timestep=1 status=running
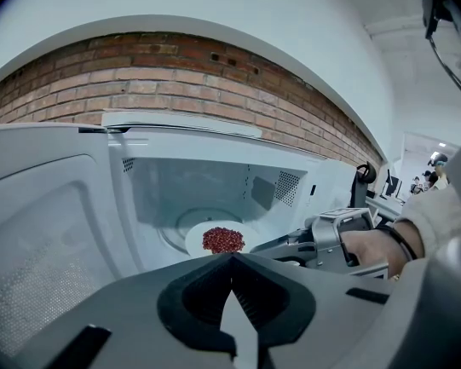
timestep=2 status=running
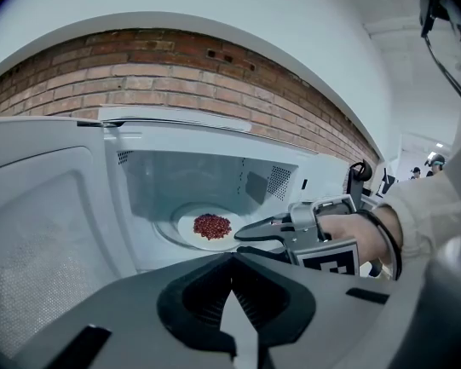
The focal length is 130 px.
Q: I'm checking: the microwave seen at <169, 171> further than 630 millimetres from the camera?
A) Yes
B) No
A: B
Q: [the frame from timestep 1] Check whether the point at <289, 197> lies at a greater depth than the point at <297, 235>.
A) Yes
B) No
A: A
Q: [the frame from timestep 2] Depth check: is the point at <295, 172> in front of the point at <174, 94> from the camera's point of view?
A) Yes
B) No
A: A
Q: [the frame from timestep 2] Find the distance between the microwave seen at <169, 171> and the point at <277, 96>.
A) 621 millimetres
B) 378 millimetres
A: A
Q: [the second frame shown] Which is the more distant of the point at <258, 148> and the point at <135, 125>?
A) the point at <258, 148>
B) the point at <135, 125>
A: A
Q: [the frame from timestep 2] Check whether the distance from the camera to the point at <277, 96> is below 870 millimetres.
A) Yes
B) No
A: A
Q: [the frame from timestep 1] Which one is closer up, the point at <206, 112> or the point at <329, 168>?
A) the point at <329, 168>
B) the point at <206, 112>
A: A
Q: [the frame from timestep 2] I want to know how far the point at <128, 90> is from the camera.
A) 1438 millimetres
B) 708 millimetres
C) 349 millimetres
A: C
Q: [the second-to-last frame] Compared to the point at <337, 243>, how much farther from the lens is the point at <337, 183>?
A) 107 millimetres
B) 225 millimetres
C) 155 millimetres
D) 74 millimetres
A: A
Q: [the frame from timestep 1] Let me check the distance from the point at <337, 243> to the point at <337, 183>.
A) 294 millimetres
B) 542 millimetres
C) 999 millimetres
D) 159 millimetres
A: D
